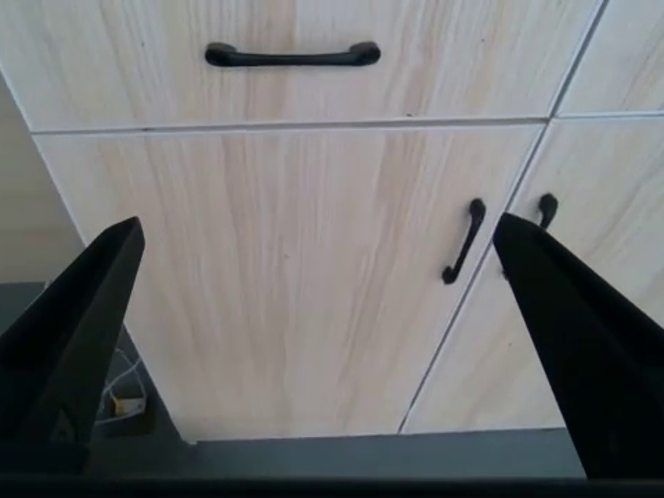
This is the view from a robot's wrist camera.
Q1. What margin of depth does pixel (414, 429) have over the cabinet doors at (291, 289), in millimeters?
A1. From the camera, pixel (414, 429) is more distant than the cabinet doors at (291, 289) by 442 millimetres.

Q2. What margin of depth does pixel (219, 443) have over pixel (407, 327), in millimeters?
A2. From the camera, pixel (219, 443) is more distant than pixel (407, 327) by 301 millimetres.

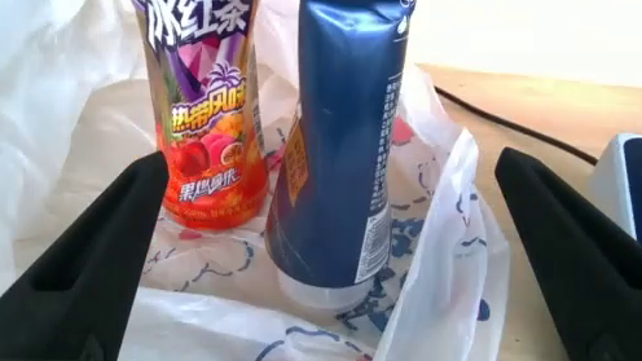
Q3. What margin of depth does pixel (524, 93) have over pixel (0, 170), in millimeters?
A3. From the camera, pixel (524, 93) is more distant than pixel (0, 170) by 257 millimetres.

Q4. What margin of depth does pixel (558, 27) have over pixel (198, 45), in millimeters?
A4. From the camera, pixel (558, 27) is more distant than pixel (198, 45) by 252 millimetres.

